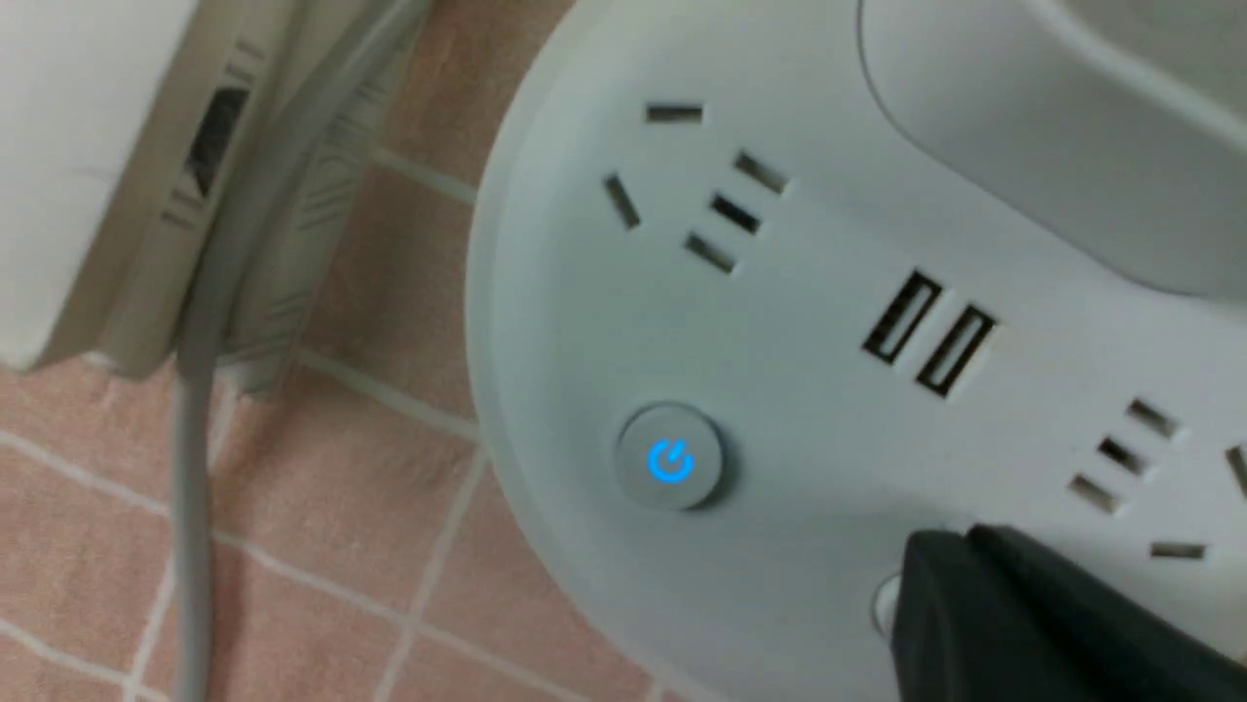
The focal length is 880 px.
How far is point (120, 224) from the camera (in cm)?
12.8
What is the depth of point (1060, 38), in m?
0.07
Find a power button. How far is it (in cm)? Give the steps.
Pixel: (668, 451)
Edges: (616, 456), (722, 456)
Apparent size = 722 - 616 = 106 px
True size: about 1.5 cm
Depth = focal length * true size / apparent size = 880 * 1.5 / 106 = 12.5 cm
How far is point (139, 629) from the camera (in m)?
0.18
